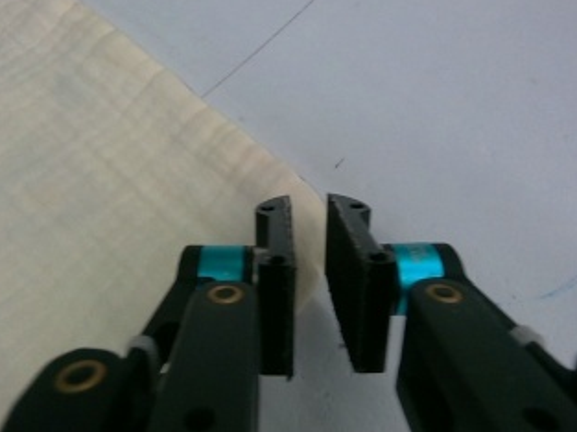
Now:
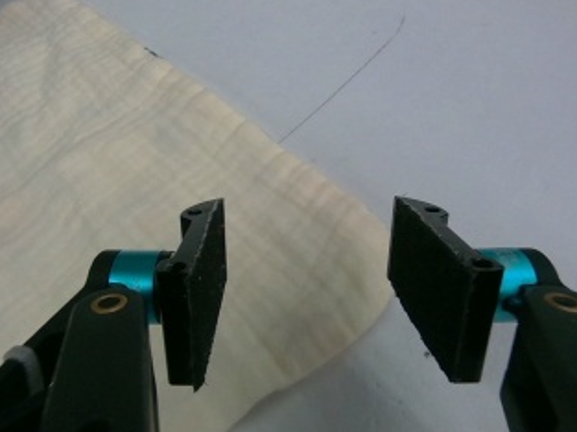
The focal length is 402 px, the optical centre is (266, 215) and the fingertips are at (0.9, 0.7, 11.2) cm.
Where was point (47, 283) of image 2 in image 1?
out of view
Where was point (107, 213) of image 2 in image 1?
out of view
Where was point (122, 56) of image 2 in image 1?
out of view
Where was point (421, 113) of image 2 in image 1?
[363, 66]
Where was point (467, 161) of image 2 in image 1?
[411, 122]
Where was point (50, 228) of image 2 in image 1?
out of view
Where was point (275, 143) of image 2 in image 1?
[198, 97]
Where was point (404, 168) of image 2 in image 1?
[341, 130]
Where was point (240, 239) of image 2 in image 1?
[153, 211]
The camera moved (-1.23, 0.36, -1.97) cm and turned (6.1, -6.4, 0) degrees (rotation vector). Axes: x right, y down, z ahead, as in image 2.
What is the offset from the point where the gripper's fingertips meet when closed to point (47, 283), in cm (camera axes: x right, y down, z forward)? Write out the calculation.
Same point in image 1: out of view, so can't triangulate
Depth by eye ≈ 15.8 cm
Right of the camera = (x − centre x) × depth / focal length = (47 − 266) × 15.8 / 402 = -8.6 cm
Down from the camera = (y − centre y) × depth / focal length = (283 − 215) × 15.8 / 402 = 2.7 cm
From the fingertips = (right, down, depth) − fingertips = (-8.6, 2.7, 15.8) − (0.9, 0.7, 11.2) = (-9.5, 2.0, 4.6) cm
Would the fingertips close on that exact spot? no
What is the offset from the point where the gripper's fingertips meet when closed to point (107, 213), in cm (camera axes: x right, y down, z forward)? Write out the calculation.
Same point in image 1: out of view, so can't triangulate
Depth by eye ≈ 16.9 cm
Right of the camera = (x − centre x) × depth / focal length = (107 − 266) × 16.9 / 402 = -6.7 cm
Down from the camera = (y − centre y) × depth / focal length = (213 − 215) × 16.9 / 402 = -0.1 cm
From the fingertips = (right, down, depth) − fingertips = (-6.7, -0.1, 16.9) − (0.9, 0.7, 11.2) = (-7.6, -0.8, 5.7) cm
Would the fingertips close on that exact spot? no
